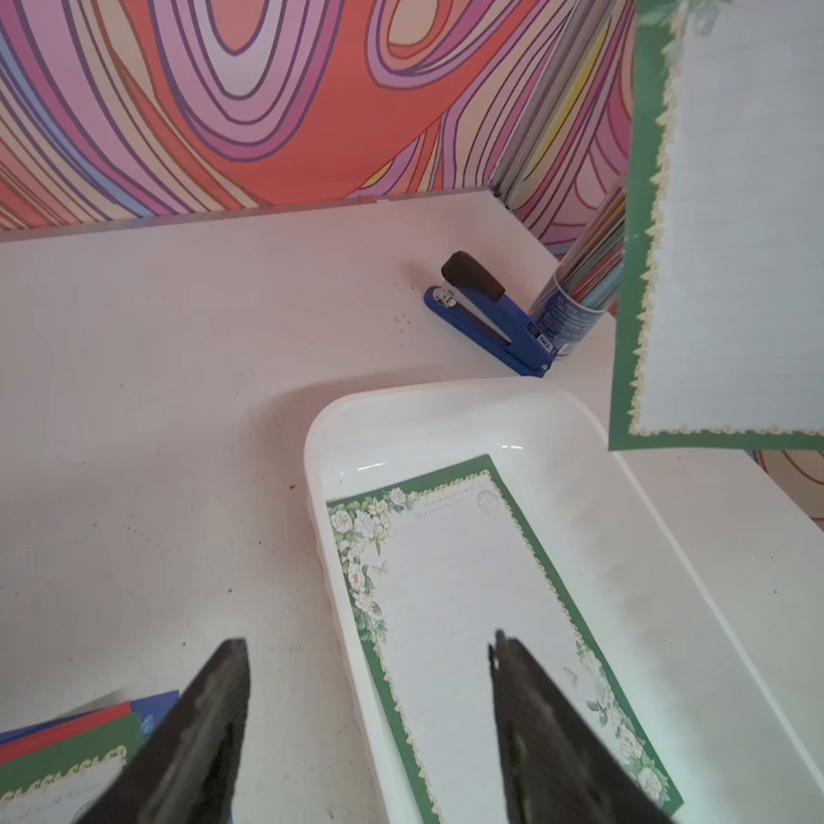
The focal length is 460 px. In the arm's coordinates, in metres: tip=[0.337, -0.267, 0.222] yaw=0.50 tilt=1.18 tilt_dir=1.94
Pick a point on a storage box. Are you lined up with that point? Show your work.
Storage box: pixel (323, 442)
Where the gripper would land, going straight down: (251, 756)
Offset right in the image ≈ 0.016 m
Offset up in the image ≈ 0.154 m
Image right, in the arm's axes = (cos(yaw), sin(yaw)) = (cos(0.50), sin(0.50)) = (0.878, 0.479)
Image up, in the arm's axes = (-sin(yaw), cos(yaw)) = (-0.479, 0.878)
Move = offset right × image right + offset up × image up = 0.016 × (0.878, 0.479) + 0.154 × (-0.479, 0.878) = (-0.060, 0.143) m
New position = tip + move = (0.337, -0.267) + (-0.060, 0.143) = (0.277, -0.124) m
Length of the move = √((-0.060)² + 0.143²) = 0.155 m
Lined up (within 0.02 m)? 0.155 ≥ 0.02, so no
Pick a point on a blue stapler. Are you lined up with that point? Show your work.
Blue stapler: pixel (491, 321)
Where the gripper would land, going straight down: (251, 756)
Offset right in the image ≈ 0.198 m
Offset up in the image ≈ 0.364 m
Image right, in the arm's axes = (cos(yaw), sin(yaw)) = (cos(0.50), sin(0.50)) = (0.878, 0.479)
Image up, in the arm's axes = (-sin(yaw), cos(yaw)) = (-0.479, 0.878)
Move = offset right × image right + offset up × image up = 0.198 × (0.878, 0.479) + 0.364 × (-0.479, 0.878) = (-0.001, 0.414) m
New position = tip + move = (0.337, -0.267) + (-0.001, 0.414) = (0.336, 0.147) m
Length of the move = √((-0.001)² + 0.414²) = 0.414 m
Lined up (within 0.02 m)? 0.414 ≥ 0.02, so no
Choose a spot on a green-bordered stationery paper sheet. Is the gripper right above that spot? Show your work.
Green-bordered stationery paper sheet: pixel (475, 607)
Where the gripper would land, going straight down: (251, 756)
Offset right in the image ≈ 0.144 m
Offset up in the image ≈ 0.083 m
Image right, in the arm's axes = (cos(yaw), sin(yaw)) = (cos(0.50), sin(0.50)) = (0.878, 0.479)
Image up, in the arm's axes = (-sin(yaw), cos(yaw)) = (-0.479, 0.878)
Move = offset right × image right + offset up × image up = 0.144 × (0.878, 0.479) + 0.083 × (-0.479, 0.878) = (0.087, 0.142) m
New position = tip + move = (0.337, -0.267) + (0.087, 0.142) = (0.424, -0.125) m
Length of the move = √(0.087² + 0.142²) = 0.167 m
Lined up (within 0.02 m)? 0.167 ≥ 0.02, so no
